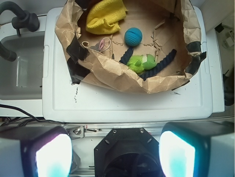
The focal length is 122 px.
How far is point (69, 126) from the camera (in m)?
0.283
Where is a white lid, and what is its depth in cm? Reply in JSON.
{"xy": [121, 107], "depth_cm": 28.5}
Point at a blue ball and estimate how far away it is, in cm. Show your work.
Location: (133, 36)
Edge pixels: (133, 27), (133, 47)
Apparent size = 47 - 27 = 20 px
True size ≈ 4.2 cm
Distance = focal length × true size / apparent size = 122 × 4.2 / 20 = 25.6 cm
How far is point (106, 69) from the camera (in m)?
0.196
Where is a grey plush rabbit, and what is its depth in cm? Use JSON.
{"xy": [98, 45], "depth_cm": 28.5}
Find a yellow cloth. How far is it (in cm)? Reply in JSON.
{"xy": [104, 16], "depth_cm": 27.9}
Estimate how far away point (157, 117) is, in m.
0.281
